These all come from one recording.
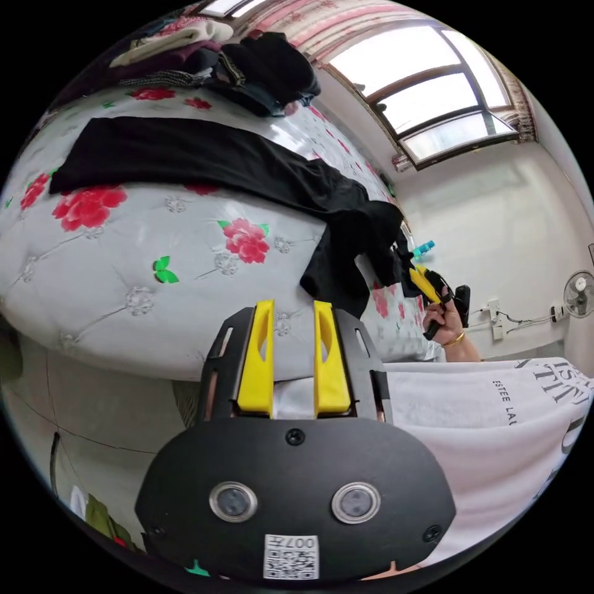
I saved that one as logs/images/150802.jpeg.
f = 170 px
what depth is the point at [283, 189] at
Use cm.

Estimated at 30.2 cm.

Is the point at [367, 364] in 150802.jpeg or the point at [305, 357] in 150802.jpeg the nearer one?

The point at [367, 364] in 150802.jpeg.

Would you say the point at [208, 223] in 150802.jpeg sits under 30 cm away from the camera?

yes

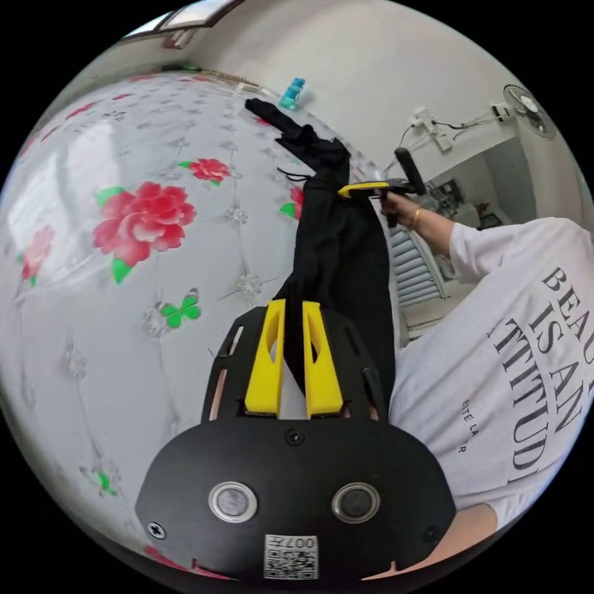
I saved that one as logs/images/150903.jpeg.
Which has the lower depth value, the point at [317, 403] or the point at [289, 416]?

The point at [317, 403], it seems.

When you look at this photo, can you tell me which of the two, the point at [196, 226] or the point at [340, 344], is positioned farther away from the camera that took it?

The point at [196, 226] is more distant.

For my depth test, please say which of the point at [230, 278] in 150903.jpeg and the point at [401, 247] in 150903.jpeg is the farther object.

the point at [401, 247] in 150903.jpeg

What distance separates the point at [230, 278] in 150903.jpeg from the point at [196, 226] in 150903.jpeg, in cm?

Best guess: 8.6 cm.

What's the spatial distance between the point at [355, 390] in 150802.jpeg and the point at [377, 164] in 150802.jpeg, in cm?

Roughly 209.9 cm in a straight line.

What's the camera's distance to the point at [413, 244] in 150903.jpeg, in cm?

108.3 cm or so.

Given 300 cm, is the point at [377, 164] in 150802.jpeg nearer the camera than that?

yes

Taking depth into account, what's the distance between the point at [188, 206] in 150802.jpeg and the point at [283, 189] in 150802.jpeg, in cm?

It comes to 19.3 cm.

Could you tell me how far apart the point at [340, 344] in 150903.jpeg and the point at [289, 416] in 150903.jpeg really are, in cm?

It's about 16.0 cm.

